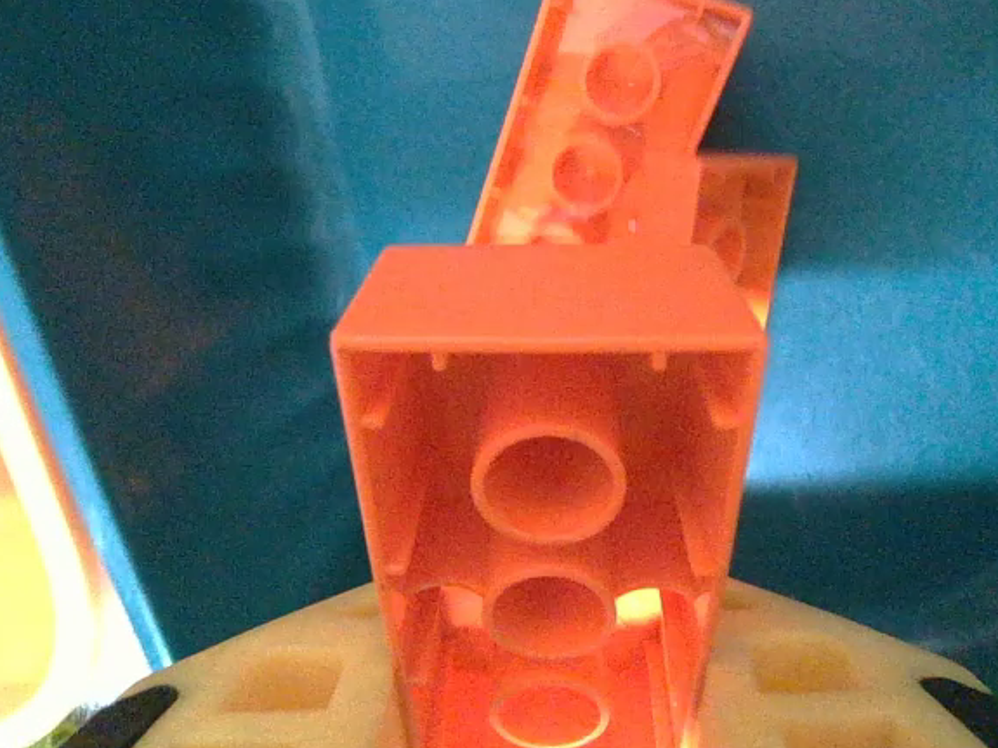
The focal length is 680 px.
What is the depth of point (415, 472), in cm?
7.4
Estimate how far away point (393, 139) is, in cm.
13.3
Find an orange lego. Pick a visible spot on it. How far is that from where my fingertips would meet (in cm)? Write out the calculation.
Where the fingertips would meet: pixel (544, 604), depth ~ 9.3 cm
Orange lego: pixel (552, 400), depth ~ 6.5 cm
Forward = object depth - fingertip depth = 6.5 - 9.3 = -2.8 cm
Right of the fingertips ~ 0.0 cm
Down from the fingertips ~ -3.0 cm
Distance = sqrt(forward**2 + right**2 + down**2) = sqrt((-2.8)**2 + 0.0**2 + (-3.0)**2) = 4.1 cm
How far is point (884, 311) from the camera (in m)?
0.123
